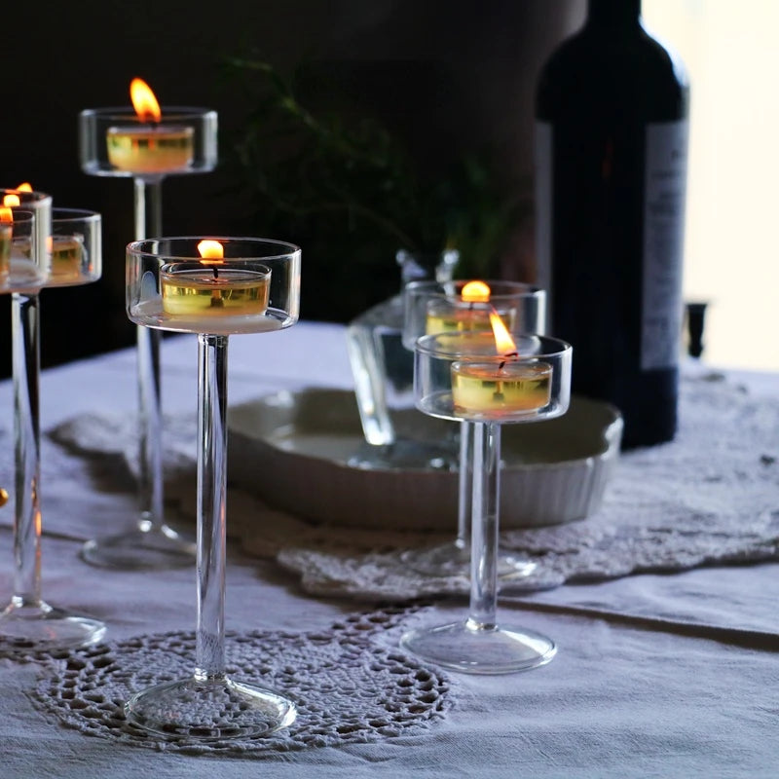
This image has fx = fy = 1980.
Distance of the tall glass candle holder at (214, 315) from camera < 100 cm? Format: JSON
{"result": true}
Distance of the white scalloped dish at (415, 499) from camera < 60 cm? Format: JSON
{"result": false}
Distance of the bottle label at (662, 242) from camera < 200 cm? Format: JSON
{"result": true}
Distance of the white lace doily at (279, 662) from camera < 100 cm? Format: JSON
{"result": true}
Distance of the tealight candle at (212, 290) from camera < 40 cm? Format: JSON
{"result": false}
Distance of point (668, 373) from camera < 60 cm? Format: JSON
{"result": false}
